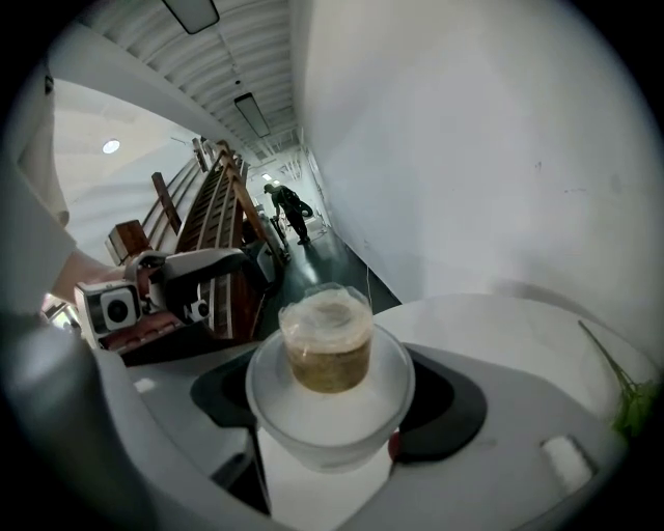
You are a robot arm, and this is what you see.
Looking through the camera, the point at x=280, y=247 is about 312 cm away.
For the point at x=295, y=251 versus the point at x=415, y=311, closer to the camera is the point at x=415, y=311.
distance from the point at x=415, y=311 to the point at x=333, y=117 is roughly 129 cm
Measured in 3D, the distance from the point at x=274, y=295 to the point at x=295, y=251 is 160 cm.
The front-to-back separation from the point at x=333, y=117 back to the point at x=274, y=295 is 118 cm.
